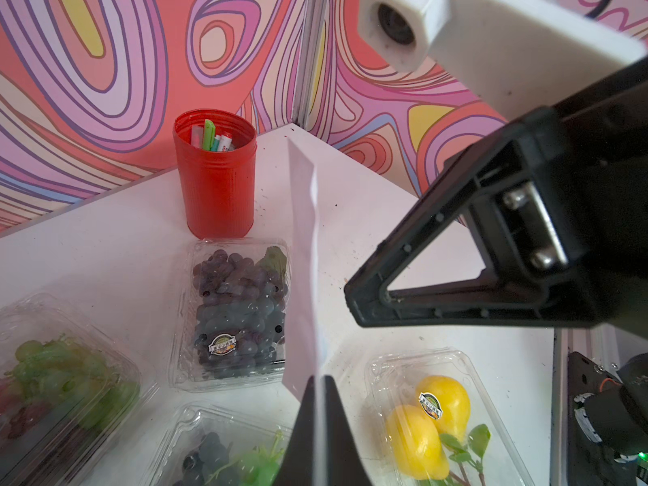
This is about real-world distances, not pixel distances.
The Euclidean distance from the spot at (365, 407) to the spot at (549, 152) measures 318 millimetres.
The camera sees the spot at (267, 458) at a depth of 232 millimetres.
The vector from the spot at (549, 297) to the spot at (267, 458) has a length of 239 millimetres.
